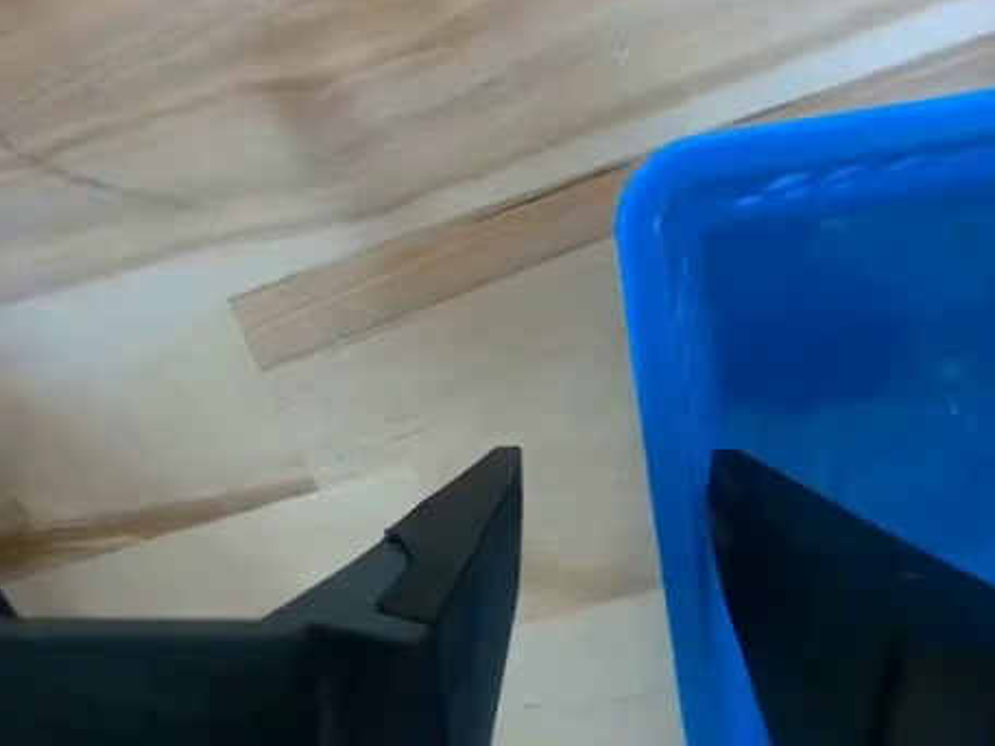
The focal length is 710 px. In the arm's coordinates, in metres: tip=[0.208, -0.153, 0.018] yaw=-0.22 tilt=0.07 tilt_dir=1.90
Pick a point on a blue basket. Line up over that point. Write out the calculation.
Blue basket: at (939, 280)
Spot straight below the gripper: (619, 397)
Offset right in the picture ~ 0.061 m
Offset up in the picture ~ 0.026 m
Picture right, in the arm's axes = (cos(yaw), sin(yaw)) = (cos(-0.22), sin(-0.22)) = (0.976, -0.218)
Picture up, in the arm's axes = (-sin(yaw), cos(yaw)) = (0.218, 0.976)
Move = offset right * picture right + offset up * picture up = 0.061 * (0.976, -0.218) + 0.026 * (0.218, 0.976) = (0.065, 0.012) m
Goal = tip + move = (0.208, -0.153) + (0.065, 0.012) = (0.273, -0.141) m
Length of the move = sqrt(0.065**2 + 0.012**2) = 0.066 m
Lined up to begin with (within 0.02 m)? 0.066 >= 0.02, so no
